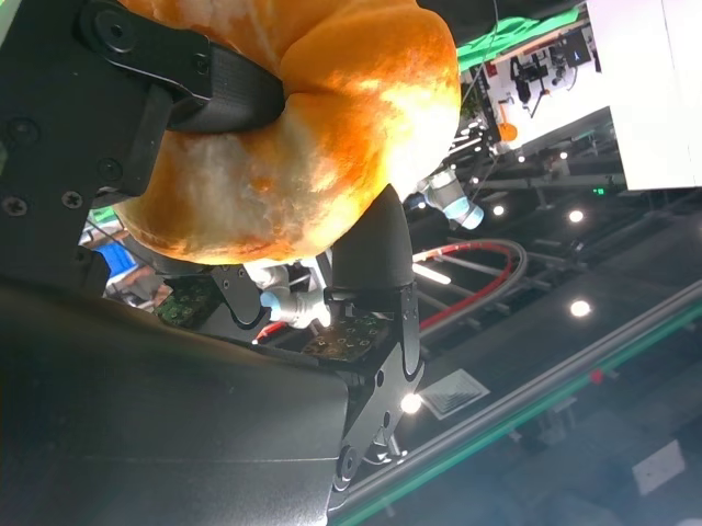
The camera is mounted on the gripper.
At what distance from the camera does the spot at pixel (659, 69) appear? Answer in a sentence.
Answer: It's roughly 2.12 m from the lens.
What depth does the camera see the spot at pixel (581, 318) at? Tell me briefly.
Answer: 3.44 m or so.
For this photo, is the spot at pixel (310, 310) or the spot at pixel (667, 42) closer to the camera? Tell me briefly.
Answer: The spot at pixel (310, 310).
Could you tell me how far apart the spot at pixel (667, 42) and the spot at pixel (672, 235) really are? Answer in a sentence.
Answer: That's roughly 2.42 m.
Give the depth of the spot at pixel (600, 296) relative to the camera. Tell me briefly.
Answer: Approximately 3.57 m.
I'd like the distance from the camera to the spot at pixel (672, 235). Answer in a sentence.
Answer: The depth is 3.86 m.
